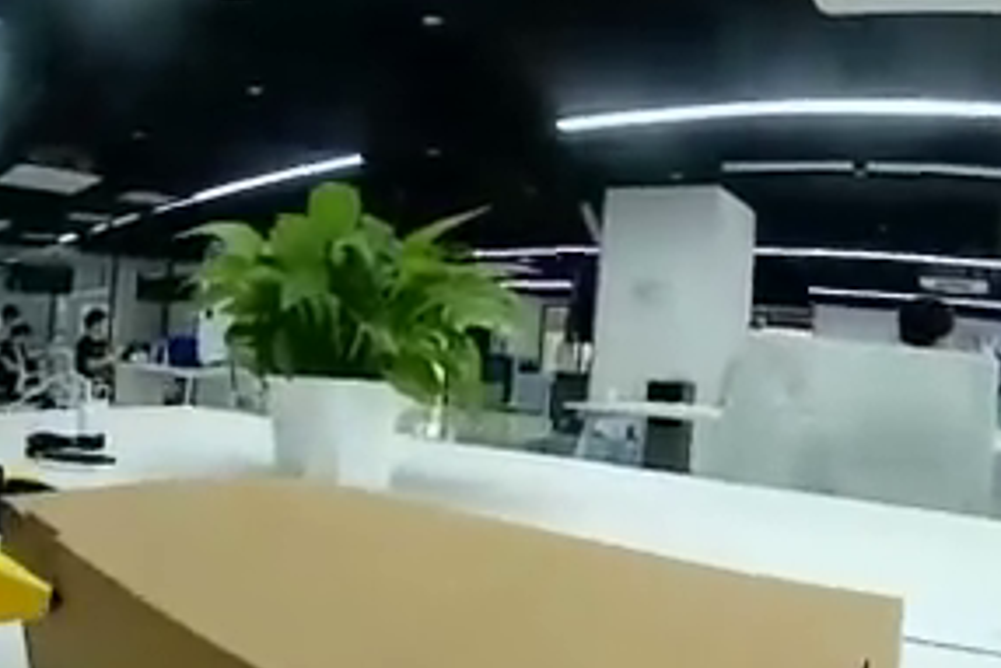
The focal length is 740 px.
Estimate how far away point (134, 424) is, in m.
1.26
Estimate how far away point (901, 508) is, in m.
0.92
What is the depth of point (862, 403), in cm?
107.4
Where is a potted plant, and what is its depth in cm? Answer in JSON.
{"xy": [351, 309], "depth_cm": 71.8}
